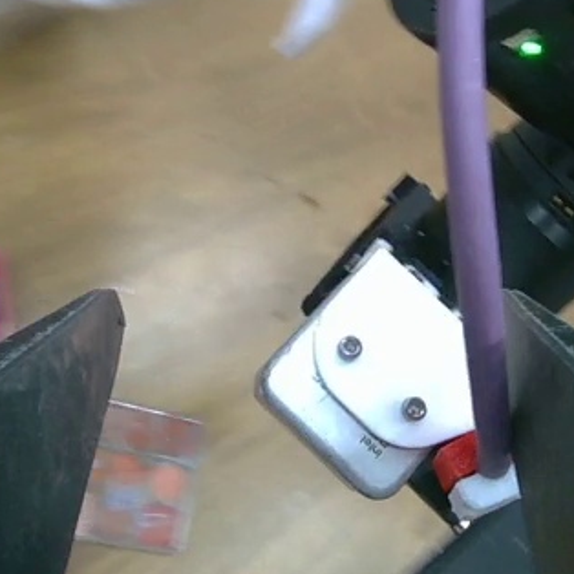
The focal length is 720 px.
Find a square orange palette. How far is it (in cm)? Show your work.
Pixel: (138, 503)
Opposite edges: (128, 547), (162, 412)
Size in pixels = √((162 − 128)² + (547 − 412)²) = 139 px
Real size ≈ 6.4 cm
Depth = focal length × real size ÷ size in pixels = 720 × 6.4 ÷ 139 = 33.2 cm
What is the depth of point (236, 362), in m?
0.40
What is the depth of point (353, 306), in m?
0.17
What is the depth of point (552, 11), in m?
0.15
